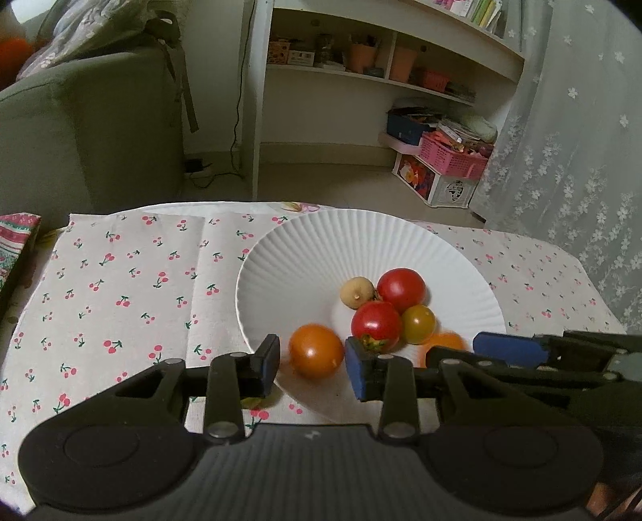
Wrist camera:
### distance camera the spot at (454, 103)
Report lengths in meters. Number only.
1.10

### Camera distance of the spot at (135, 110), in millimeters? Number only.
374

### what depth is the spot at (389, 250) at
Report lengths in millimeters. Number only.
276

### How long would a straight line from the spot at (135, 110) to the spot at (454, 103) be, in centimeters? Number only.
130

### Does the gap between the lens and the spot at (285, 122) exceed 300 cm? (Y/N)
N.

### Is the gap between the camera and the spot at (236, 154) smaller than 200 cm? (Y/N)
Y.

